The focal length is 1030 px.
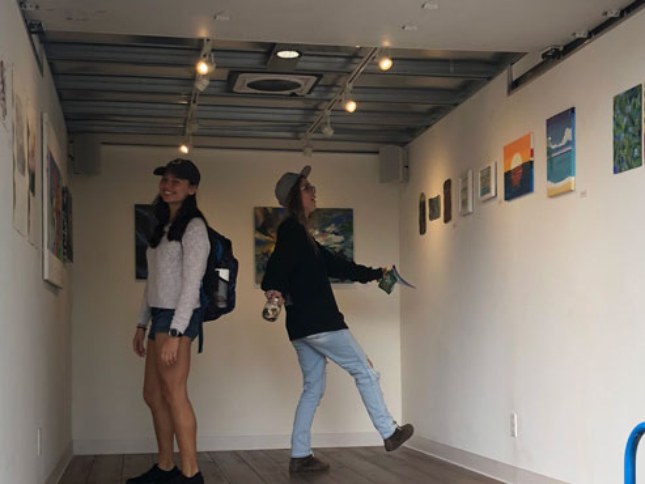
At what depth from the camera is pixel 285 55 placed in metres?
5.78

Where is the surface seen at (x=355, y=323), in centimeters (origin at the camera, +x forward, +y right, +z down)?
(844, 27, 67)

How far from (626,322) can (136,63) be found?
10.0ft

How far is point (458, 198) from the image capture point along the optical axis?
6.89 meters

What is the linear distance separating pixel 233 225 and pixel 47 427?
3.08m

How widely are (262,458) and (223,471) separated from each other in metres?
0.82

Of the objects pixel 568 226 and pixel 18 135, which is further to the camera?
pixel 568 226

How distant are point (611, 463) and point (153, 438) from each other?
14.4 ft

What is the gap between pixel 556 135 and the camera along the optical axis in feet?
17.3

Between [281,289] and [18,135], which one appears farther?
[281,289]

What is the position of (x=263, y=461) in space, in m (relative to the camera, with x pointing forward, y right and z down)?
(7.33, -0.42, 1.56)

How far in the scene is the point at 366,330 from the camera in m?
8.47

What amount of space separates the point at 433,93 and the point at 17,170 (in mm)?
3434

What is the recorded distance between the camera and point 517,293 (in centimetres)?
579

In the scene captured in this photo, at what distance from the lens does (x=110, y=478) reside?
6.42 m

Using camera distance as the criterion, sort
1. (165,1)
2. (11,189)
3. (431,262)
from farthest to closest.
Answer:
1. (431,262)
2. (165,1)
3. (11,189)

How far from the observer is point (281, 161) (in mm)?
8463

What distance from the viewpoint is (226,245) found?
534 centimetres

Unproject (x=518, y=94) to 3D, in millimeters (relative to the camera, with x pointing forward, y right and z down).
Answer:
(5808, 1111, -833)

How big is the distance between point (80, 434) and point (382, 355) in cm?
249

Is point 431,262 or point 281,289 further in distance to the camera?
point 431,262

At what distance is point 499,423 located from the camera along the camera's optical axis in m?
6.05

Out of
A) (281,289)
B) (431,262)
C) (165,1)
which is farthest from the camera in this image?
(431,262)
